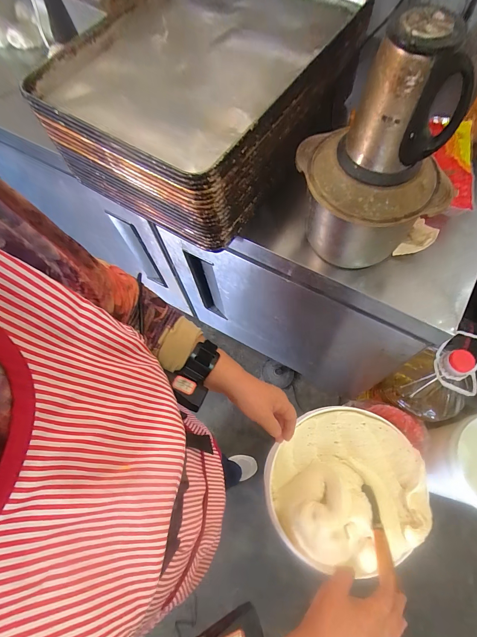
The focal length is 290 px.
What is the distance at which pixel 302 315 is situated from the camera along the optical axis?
30.16 inches

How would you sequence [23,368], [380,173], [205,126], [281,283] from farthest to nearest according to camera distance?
[281,283]
[205,126]
[380,173]
[23,368]

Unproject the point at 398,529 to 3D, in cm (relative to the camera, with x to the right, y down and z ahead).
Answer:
(29.0, 38.1, 42.8)

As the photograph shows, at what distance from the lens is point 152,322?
39.1 centimetres

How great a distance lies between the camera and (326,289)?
0.618 m

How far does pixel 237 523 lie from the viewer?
1014 mm

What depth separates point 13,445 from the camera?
16.4 cm

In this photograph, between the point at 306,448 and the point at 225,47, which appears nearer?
the point at 306,448

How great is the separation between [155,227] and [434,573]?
147.5cm

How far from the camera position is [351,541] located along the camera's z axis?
16.48 inches

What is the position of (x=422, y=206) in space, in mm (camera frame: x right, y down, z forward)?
(285, -159, 448)

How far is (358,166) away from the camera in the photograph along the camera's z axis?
1.502ft

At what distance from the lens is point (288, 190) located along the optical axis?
663 millimetres

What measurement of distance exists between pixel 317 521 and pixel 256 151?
0.639 m

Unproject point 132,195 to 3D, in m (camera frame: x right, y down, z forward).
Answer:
(-0.191, -0.216, 0.616)

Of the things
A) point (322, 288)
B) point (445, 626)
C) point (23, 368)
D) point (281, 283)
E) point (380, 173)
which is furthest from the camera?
point (445, 626)

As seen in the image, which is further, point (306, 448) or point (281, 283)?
point (281, 283)

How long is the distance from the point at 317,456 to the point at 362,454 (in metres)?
0.090

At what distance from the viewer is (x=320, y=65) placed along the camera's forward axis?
0.585 metres

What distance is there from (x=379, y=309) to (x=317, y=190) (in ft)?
0.848

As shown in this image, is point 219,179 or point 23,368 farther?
point 219,179

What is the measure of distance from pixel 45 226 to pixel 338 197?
0.392 meters

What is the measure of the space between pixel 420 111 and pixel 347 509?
588 mm
